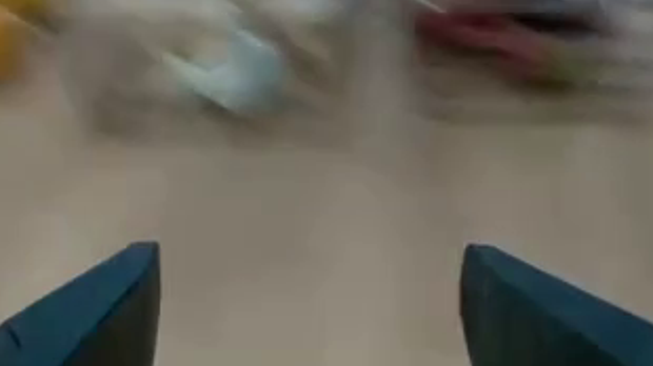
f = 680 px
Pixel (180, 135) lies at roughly 47.7cm from the camera.
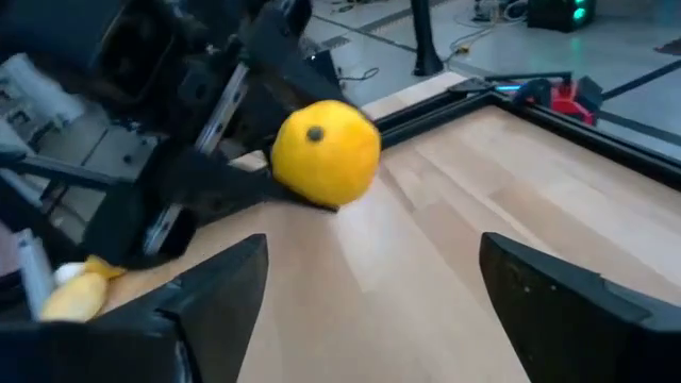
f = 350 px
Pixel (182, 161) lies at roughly 16.4cm from the camera.
